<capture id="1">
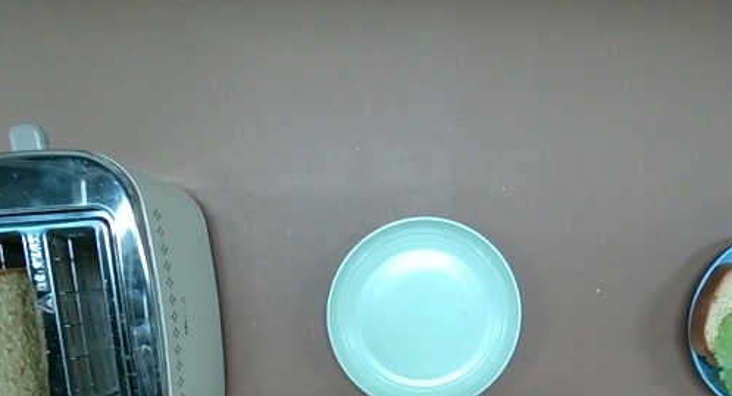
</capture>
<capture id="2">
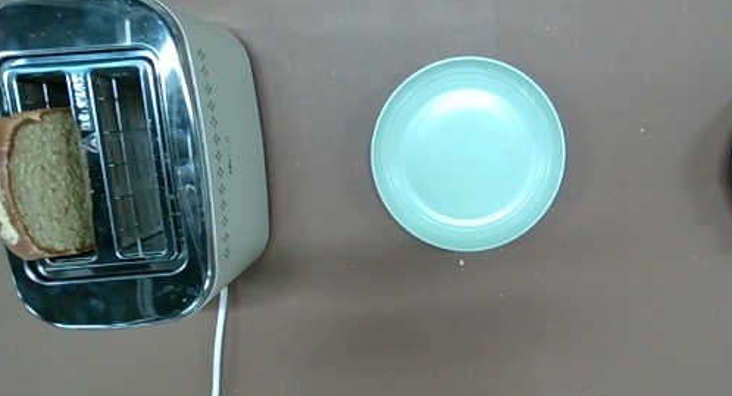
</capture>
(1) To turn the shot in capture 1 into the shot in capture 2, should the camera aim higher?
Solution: no
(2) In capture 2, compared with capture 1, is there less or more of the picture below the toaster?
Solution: more
